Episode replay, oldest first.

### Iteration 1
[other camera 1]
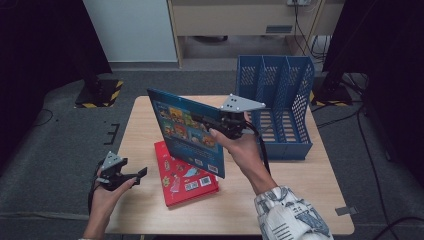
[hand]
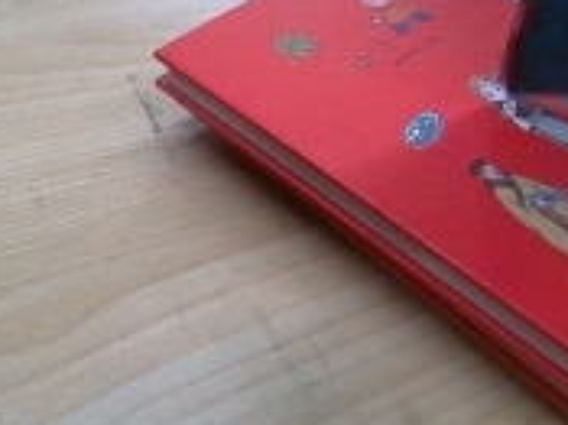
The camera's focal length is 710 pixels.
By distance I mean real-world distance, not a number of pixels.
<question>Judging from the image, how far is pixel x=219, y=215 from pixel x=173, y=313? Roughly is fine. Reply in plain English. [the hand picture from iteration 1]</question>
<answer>Straight-line distance, pixel x=219, y=215 to pixel x=173, y=313: 4cm.</answer>
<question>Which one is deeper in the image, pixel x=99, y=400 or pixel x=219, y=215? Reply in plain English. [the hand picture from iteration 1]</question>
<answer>As for pixel x=219, y=215 and pixel x=99, y=400, the farther away is pixel x=219, y=215.</answer>

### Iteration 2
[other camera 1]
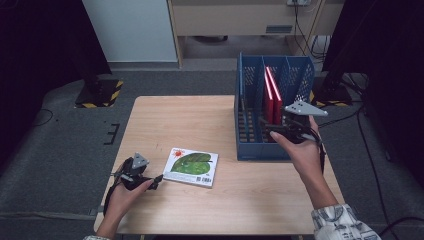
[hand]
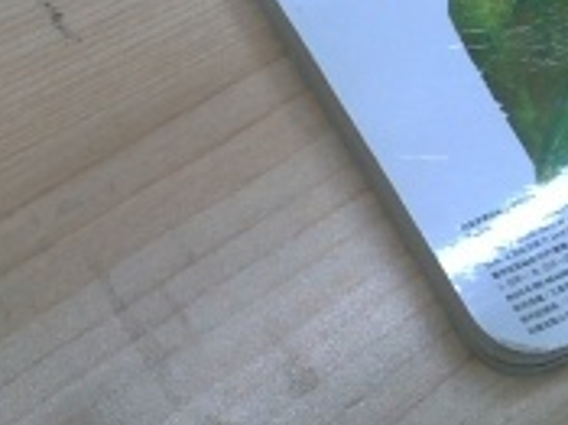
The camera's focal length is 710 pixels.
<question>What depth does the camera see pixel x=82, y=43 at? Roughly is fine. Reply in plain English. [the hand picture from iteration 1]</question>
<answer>The distance from the camera to pixel x=82, y=43 is 24cm.</answer>
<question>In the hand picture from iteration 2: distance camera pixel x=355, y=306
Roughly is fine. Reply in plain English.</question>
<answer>Pixel x=355, y=306 appears at a camera distance of 13cm.</answer>
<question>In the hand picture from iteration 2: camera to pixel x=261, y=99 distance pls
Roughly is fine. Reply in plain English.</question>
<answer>The distance between the camera and pixel x=261, y=99 comes out to 15cm.</answer>
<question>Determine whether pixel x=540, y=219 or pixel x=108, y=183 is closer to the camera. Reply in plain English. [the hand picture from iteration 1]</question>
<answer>Of pixel x=108, y=183 and pixel x=540, y=219, the one nearer the lens is pixel x=540, y=219.</answer>
